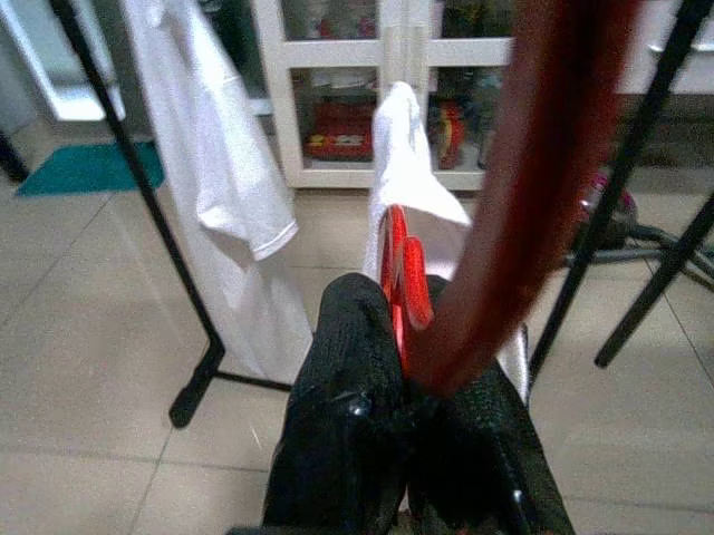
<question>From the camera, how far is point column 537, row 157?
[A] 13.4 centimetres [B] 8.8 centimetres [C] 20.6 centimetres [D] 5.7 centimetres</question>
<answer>[D] 5.7 centimetres</answer>
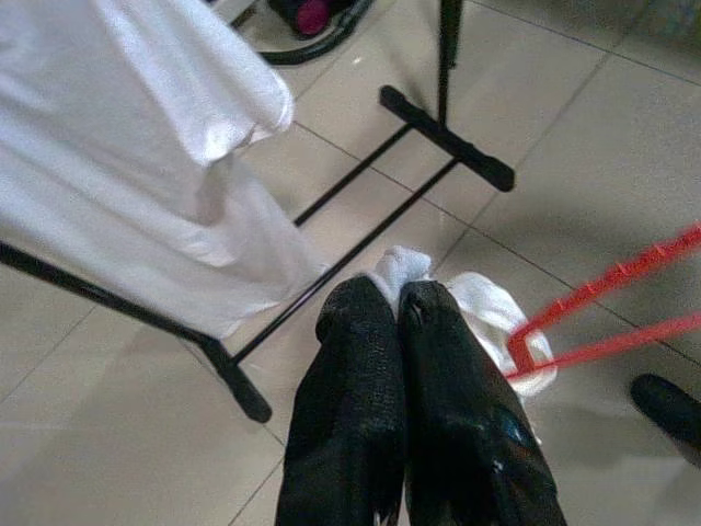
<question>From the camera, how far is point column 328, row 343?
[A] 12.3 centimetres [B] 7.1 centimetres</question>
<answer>[B] 7.1 centimetres</answer>
